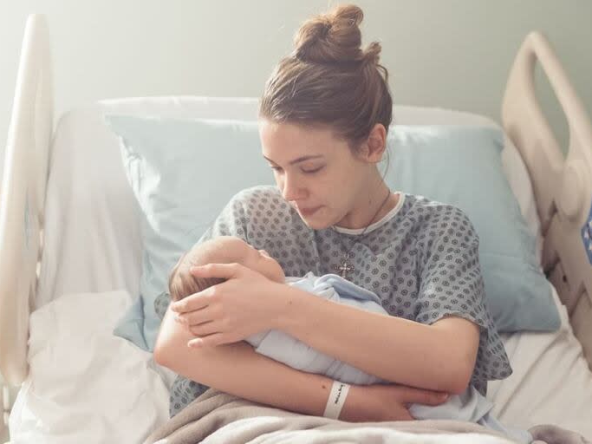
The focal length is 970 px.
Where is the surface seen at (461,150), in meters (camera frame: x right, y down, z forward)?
(0.35, -0.15, 2.02)

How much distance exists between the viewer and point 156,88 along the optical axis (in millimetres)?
2379

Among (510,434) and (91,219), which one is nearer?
(510,434)

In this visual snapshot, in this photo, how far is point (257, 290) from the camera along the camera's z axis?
54.2 inches

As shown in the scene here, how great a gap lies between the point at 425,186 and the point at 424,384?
0.63 m

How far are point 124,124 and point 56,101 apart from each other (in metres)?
0.48

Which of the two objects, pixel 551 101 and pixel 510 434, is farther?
pixel 551 101

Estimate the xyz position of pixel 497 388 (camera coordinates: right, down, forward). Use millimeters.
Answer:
(367, 302, 1765)

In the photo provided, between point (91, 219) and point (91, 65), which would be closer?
point (91, 219)

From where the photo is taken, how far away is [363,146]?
1.53m

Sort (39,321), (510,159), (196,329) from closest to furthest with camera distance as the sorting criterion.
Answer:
(196,329) < (39,321) < (510,159)

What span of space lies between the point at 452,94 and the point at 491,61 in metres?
0.13

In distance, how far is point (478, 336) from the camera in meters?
1.49

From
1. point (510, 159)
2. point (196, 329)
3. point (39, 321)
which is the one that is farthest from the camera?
point (510, 159)

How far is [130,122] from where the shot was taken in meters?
1.94

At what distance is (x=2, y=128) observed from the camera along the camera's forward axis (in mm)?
2315

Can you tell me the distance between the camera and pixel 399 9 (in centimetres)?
241

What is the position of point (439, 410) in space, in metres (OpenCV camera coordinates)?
(0.21, 0.28, 1.43)

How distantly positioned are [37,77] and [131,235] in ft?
1.19

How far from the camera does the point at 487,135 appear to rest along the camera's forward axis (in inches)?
82.0

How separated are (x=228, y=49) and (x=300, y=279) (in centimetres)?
103

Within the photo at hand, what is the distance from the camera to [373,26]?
7.91 ft

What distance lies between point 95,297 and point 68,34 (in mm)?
777
